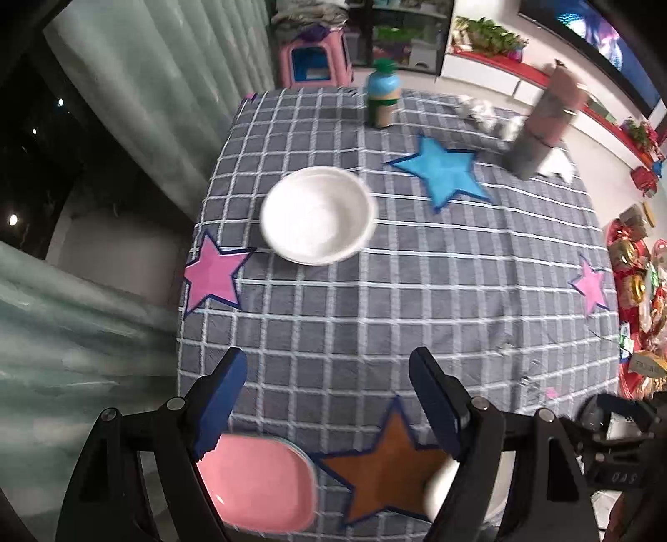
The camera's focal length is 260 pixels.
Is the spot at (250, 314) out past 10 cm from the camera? yes
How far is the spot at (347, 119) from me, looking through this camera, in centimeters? 36.7 cm
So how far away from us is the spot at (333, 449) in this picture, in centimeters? 24.4 cm
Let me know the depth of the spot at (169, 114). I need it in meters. 0.387 m
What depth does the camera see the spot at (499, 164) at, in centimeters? 32.9 cm
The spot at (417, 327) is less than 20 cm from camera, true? no
